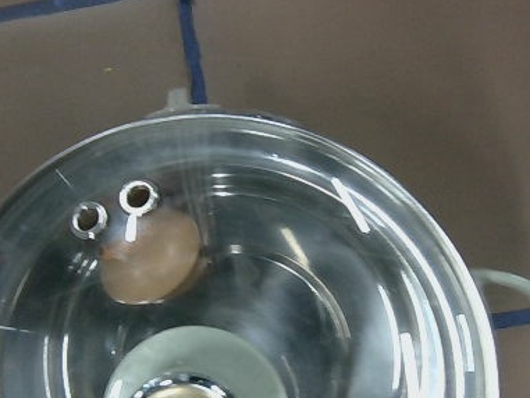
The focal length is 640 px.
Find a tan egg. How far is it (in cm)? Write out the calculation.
Location: (142, 270)
Edges: (112, 299), (187, 216)
Size in pixels = √((187 − 112)² + (299 − 216)²) = 112 px
Real size ≈ 5.8 cm
Depth = focal length × real size / size in pixels = 640 × 5.8 / 112 = 33.1 cm
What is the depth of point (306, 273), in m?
0.353
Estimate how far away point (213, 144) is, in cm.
27.6
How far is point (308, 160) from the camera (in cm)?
27.7
